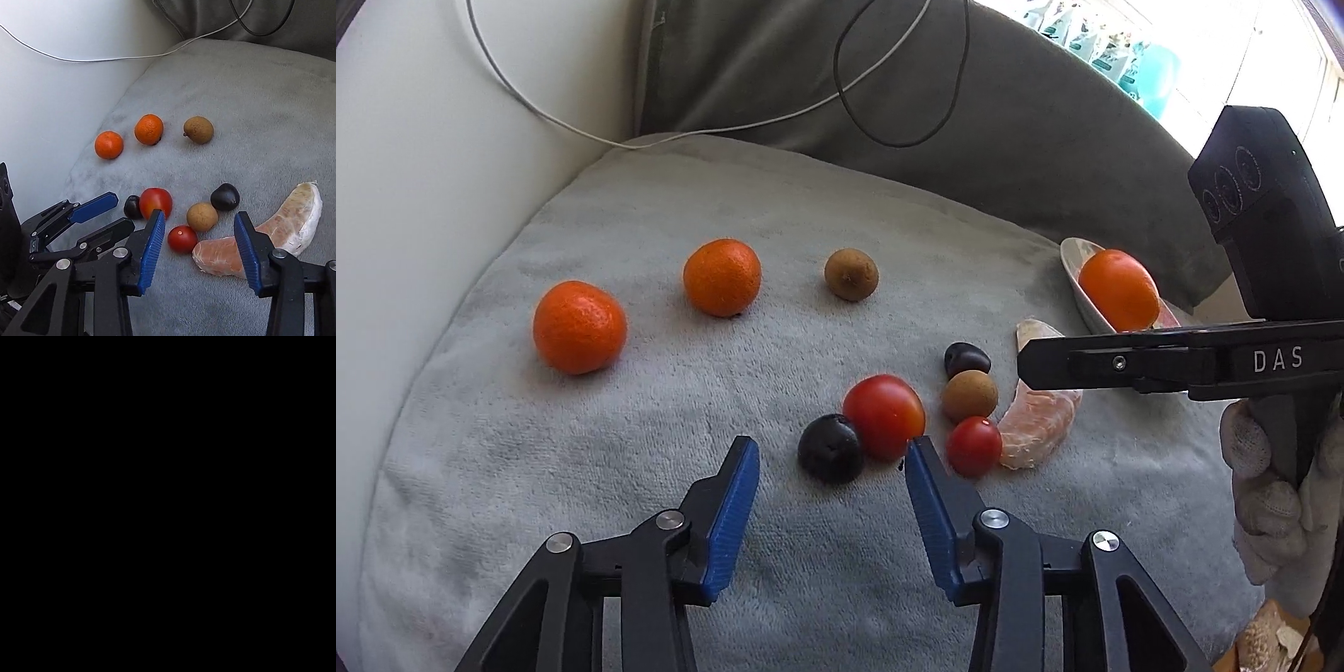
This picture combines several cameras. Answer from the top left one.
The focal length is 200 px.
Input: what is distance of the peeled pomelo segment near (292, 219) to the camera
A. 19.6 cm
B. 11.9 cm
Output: B
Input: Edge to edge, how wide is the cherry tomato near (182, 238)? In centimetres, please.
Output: 2.4 cm
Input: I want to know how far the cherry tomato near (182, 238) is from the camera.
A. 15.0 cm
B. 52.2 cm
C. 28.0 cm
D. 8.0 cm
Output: A
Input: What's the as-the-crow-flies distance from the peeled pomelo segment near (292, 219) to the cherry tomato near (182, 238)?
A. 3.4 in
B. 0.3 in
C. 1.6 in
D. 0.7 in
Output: A
